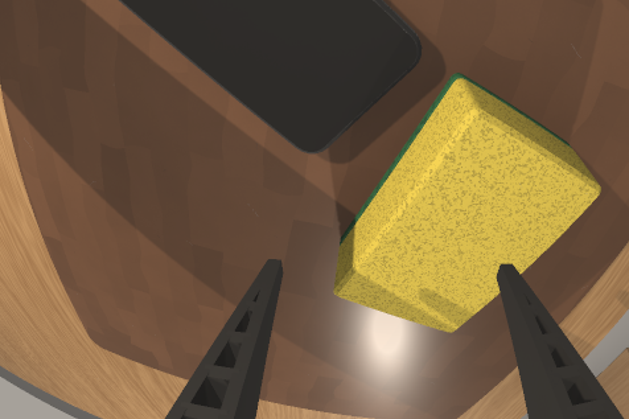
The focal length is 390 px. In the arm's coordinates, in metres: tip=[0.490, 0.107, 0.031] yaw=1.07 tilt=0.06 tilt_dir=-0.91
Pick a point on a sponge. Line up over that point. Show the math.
Sponge: at (461, 209)
Going straight down, the gripper lands at: (390, 158)
Offset right in the picture ~ 0.027 m
Offset up in the picture ~ 0.003 m
Picture right, in the arm's axes = (cos(yaw), sin(yaw)) = (cos(1.07), sin(1.07)) = (0.480, 0.877)
Picture up, in the arm's axes = (-sin(yaw), cos(yaw)) = (-0.877, 0.480)
Move = offset right * picture right + offset up * picture up = 0.027 * (0.480, 0.877) + 0.003 * (-0.877, 0.480) = (0.010, 0.025) m
Target = tip + move = (0.490, 0.107) + (0.010, 0.025) = (0.500, 0.132) m
Length of the move = sqrt(0.010**2 + 0.025**2) = 0.027 m
Lined up before moving (within 0.02 m)? 0.027 >= 0.02, so no
